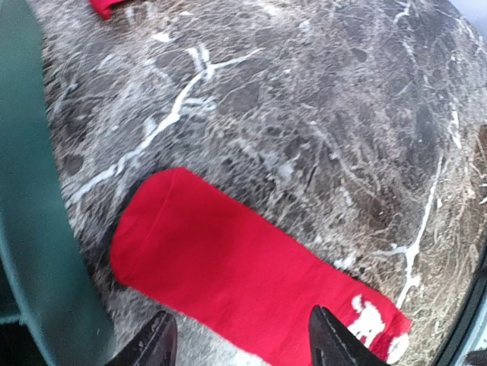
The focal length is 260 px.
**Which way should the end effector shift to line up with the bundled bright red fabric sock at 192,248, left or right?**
Left.

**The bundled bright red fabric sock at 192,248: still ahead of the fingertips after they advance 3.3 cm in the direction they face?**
Yes.

